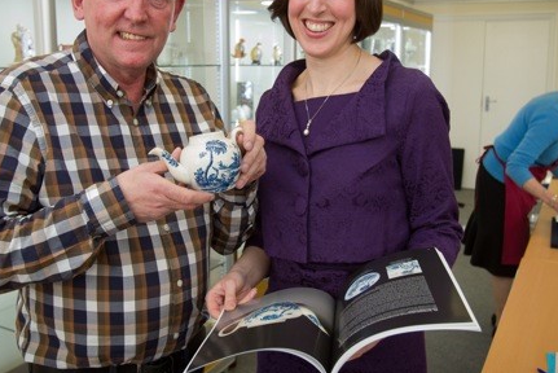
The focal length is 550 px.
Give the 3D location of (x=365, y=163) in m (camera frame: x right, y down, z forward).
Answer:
(0.19, -0.05, 1.20)

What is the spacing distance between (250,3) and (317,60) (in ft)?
7.39

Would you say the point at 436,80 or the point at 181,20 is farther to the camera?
the point at 436,80

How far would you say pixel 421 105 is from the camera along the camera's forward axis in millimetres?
1198

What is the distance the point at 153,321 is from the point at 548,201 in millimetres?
2050

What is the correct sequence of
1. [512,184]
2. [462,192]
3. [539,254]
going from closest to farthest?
1. [539,254]
2. [512,184]
3. [462,192]

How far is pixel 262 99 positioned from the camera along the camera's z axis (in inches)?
55.5

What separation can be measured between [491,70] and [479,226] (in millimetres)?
5234

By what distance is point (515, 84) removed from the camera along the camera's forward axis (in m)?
7.41

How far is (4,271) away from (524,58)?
7.61m

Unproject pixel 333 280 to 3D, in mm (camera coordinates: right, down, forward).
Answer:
(121, 208, 1232)

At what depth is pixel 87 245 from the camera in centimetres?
101

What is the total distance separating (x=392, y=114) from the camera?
120cm

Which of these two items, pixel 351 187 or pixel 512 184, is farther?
pixel 512 184

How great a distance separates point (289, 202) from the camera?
1254mm

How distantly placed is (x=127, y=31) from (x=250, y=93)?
8.18 feet

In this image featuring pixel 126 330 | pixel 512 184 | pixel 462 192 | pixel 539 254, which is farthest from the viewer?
pixel 462 192

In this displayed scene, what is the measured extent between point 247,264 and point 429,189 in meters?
0.45

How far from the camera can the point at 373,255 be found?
3.98ft

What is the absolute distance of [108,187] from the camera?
3.21ft

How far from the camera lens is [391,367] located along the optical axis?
123 centimetres

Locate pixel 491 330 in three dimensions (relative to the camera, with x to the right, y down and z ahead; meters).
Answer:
(1.30, 0.88, 3.42)

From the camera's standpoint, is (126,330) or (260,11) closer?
(126,330)
